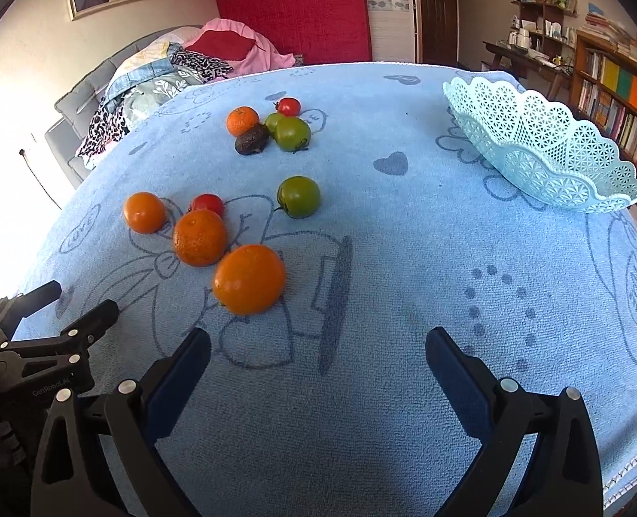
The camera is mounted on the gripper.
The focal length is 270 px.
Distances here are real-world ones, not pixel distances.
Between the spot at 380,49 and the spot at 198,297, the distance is 348.9 centimeters.
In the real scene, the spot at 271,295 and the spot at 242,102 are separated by 35.6 centimeters, point to point.
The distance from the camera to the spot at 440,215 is 17.3 centimeters.
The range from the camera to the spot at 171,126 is 35.2 centimeters.
